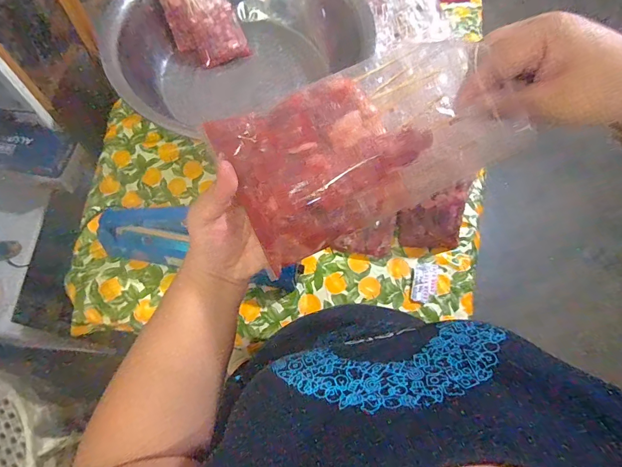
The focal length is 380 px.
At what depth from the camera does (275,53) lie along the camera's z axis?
3.234ft

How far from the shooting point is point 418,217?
2.502ft

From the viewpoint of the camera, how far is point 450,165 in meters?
0.717

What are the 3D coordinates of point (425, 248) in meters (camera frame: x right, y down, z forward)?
(0.243, 0.033, 0.813)

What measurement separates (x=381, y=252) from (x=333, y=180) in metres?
0.522

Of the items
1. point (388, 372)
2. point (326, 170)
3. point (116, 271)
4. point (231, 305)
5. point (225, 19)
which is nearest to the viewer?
point (388, 372)

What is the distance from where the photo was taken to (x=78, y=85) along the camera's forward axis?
0.983 metres

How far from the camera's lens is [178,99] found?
3.190 ft

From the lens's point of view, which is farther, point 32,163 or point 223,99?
point 223,99

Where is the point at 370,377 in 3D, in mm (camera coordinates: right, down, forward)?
(40, 99, 258)

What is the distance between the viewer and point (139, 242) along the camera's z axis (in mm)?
709

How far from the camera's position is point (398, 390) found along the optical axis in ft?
0.814

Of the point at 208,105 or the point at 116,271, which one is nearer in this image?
the point at 116,271

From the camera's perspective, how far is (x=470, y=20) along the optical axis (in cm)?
107.4

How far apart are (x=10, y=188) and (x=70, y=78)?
338 mm

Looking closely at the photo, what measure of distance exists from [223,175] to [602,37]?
271mm

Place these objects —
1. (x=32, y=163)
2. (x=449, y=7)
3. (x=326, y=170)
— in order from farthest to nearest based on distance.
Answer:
1. (x=449, y=7)
2. (x=32, y=163)
3. (x=326, y=170)

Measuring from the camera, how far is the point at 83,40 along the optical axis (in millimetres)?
973

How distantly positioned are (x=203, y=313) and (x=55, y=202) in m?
0.788

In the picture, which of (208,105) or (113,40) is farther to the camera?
(208,105)

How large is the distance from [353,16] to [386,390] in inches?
34.92

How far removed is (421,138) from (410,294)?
1.757ft

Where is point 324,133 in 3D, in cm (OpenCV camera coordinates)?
(1.1, -8.2, 30.9)
